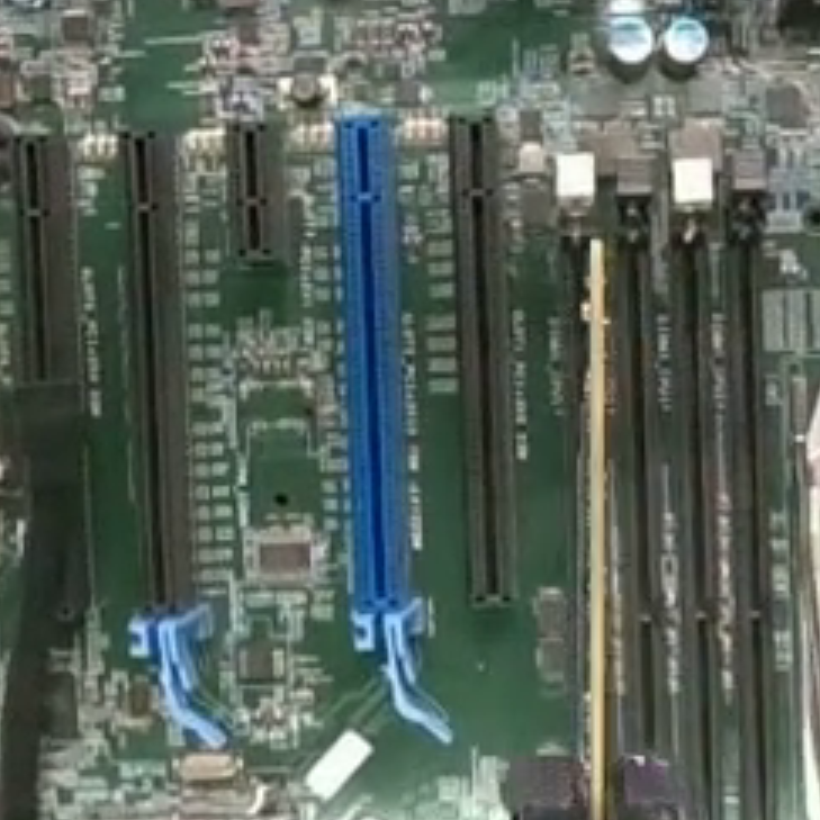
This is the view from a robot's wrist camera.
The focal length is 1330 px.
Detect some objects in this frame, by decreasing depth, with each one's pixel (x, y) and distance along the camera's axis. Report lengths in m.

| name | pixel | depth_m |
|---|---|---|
| black PCIe slot | [636, 312] | 0.250 |
| black PCIe slot | [48, 349] | 0.247 |
| black PCIe slot | [474, 143] | 0.247 |
| black PCIe slot | [156, 302] | 0.246 |
| black RAM slot | [254, 156] | 0.245 |
| blue PCIe slot | [170, 642] | 0.241 |
| blue PCIe slot | [389, 622] | 0.241 |

